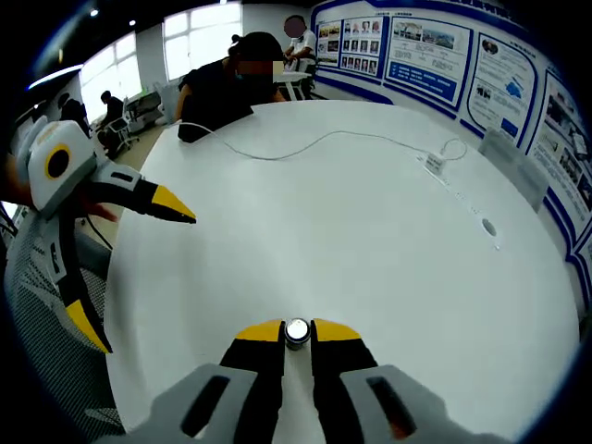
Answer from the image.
Between pixel x=324, y=279 and pixel x=424, y=237, the one that comes first in depth is pixel x=324, y=279.
Depth comparison of pixel x=398, y=347 and pixel x=376, y=189: the farther is pixel x=376, y=189.
The distance from the camera to pixel x=413, y=222 is 0.229m.
Seen from the camera, pixel x=386, y=249 lies at a depth of 0.200m.
The distance between the lens and pixel x=414, y=230 is 0.219m.
From pixel x=424, y=237 to pixel x=376, y=189 it is 0.100m.
The segment joining pixel x=324, y=279 and pixel x=413, y=222 has a length of 0.151m.
